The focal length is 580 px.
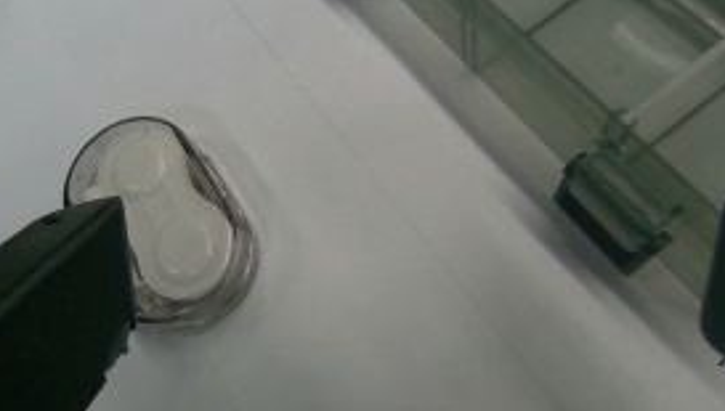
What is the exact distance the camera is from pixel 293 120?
17.9cm

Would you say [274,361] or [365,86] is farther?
[365,86]

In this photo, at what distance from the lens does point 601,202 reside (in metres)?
0.127

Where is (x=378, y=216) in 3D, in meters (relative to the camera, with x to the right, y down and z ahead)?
(0.005, 0.003, 0.164)

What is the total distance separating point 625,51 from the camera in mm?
164

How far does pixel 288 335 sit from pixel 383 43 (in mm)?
94

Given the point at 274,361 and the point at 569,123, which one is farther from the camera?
the point at 274,361

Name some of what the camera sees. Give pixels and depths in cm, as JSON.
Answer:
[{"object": "box", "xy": [651, 17], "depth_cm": 16.6}, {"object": "case", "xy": [160, 221], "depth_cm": 15.6}]

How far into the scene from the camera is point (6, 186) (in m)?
0.190

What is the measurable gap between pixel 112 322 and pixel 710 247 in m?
0.109

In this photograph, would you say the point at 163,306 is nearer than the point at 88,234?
No

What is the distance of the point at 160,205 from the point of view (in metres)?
0.158

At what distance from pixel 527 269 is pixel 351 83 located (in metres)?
0.077

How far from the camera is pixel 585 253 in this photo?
150mm

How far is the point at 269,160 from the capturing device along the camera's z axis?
0.176m

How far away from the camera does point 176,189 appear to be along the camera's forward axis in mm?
158

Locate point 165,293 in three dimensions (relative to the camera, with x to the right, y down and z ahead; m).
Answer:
(-0.051, 0.023, 0.149)

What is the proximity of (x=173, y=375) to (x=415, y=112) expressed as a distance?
101mm
